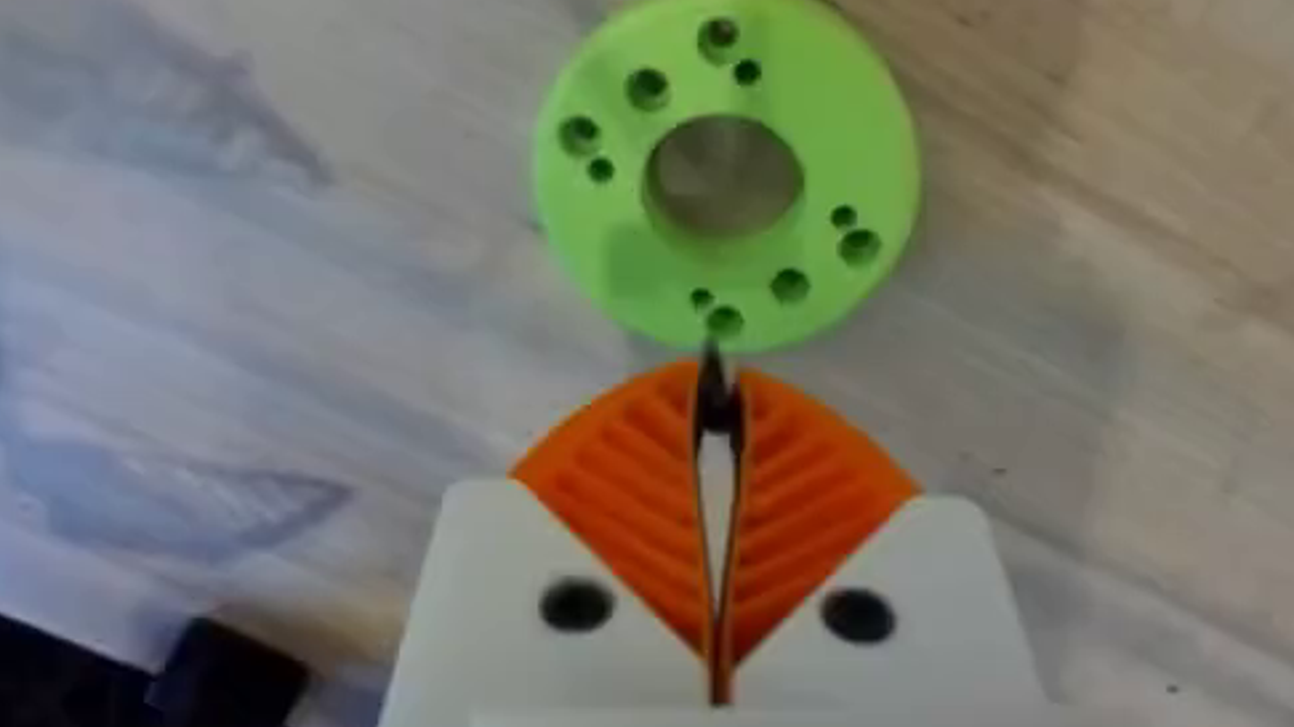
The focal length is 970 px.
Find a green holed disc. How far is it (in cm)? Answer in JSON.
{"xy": [733, 54], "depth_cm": 20.8}
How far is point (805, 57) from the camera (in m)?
0.207
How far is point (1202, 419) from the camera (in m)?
0.270
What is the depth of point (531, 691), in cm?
10.8
